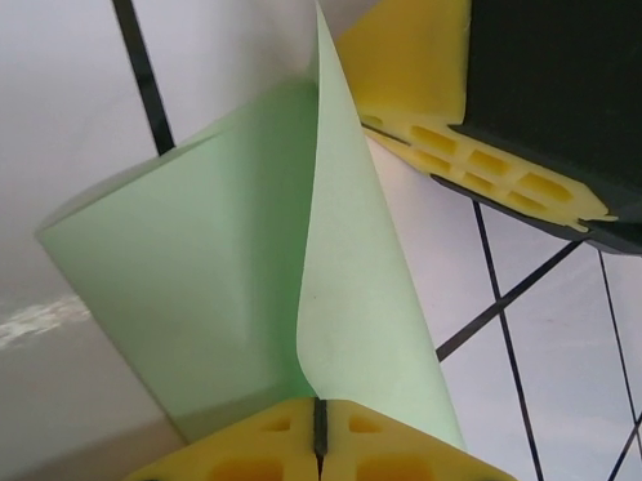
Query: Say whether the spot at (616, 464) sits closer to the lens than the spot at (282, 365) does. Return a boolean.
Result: false
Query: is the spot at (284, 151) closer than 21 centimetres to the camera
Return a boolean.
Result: true
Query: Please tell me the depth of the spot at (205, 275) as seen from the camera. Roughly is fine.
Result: The spot at (205, 275) sits about 9 centimetres away.
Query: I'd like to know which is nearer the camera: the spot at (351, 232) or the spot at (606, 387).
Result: The spot at (351, 232) is in front.
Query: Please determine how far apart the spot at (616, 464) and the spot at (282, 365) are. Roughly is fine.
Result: The distance is about 20 centimetres.
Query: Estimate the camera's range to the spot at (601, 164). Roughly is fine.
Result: Depth: 8 centimetres.
